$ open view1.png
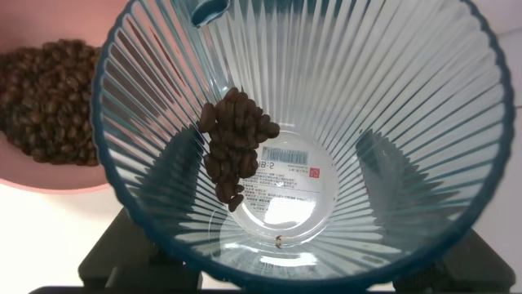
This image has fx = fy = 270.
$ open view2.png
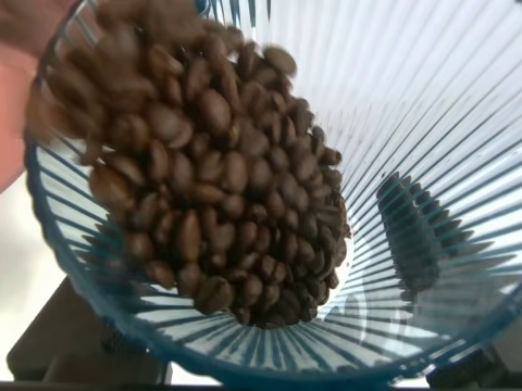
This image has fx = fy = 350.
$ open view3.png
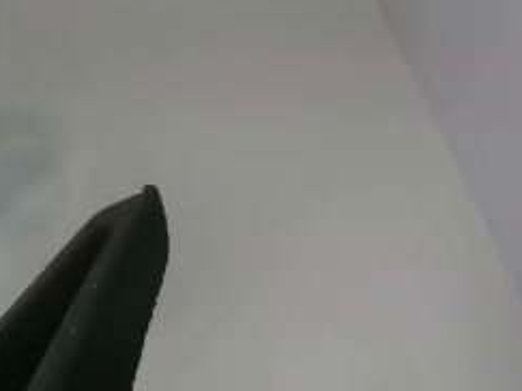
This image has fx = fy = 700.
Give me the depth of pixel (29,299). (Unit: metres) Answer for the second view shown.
Pixel (29,299) sits about 0.221m away.
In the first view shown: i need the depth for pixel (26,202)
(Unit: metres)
Depth: 0.219m.
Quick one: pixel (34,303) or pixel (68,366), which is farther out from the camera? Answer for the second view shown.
It would be pixel (34,303).
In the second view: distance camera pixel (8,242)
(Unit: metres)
Maybe 0.195m.
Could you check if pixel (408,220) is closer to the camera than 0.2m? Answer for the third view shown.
no
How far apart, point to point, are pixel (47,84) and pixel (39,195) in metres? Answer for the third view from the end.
About 0.096m apart.
